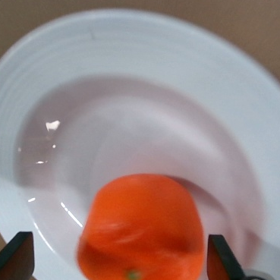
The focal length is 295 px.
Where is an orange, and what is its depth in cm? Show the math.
Position in the image: (141, 250)
Opposite edges: (87, 219), (204, 260)
Apparent size = sqrt((204 - 87)^2 + (260 - 219)^2) = 124 px
Real size ≈ 6.4 cm
Distance from the camera = focal length * real size / apparent size = 295 * 6.4 / 124 = 15.2 cm
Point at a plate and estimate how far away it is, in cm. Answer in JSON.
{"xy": [274, 128], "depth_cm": 13.0}
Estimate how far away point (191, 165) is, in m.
0.171
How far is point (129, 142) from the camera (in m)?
0.177
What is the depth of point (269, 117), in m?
0.130
